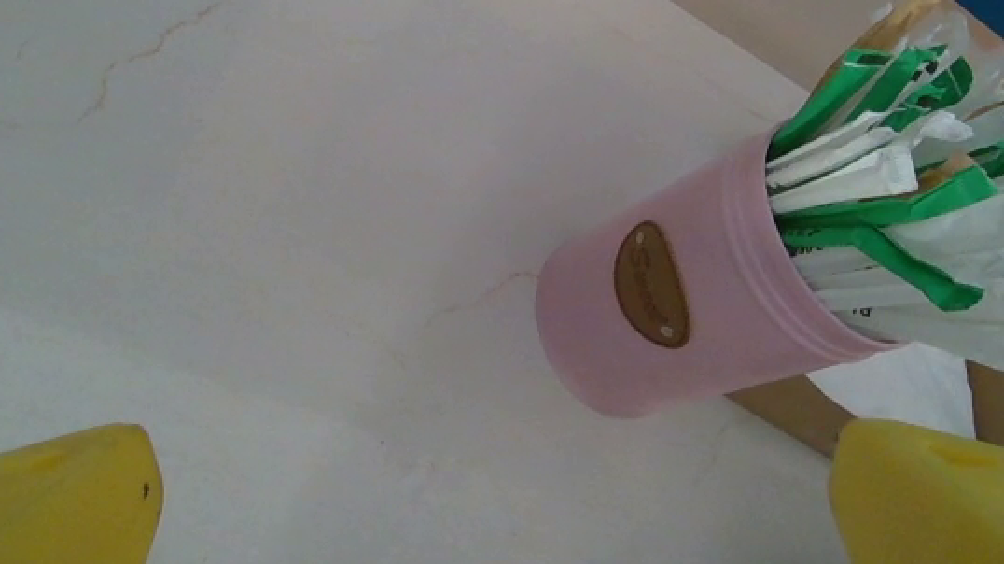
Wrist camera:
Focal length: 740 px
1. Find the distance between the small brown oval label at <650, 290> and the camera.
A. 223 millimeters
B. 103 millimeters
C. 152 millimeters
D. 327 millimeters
D
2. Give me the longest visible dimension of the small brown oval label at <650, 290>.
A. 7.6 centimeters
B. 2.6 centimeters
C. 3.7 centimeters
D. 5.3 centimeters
D
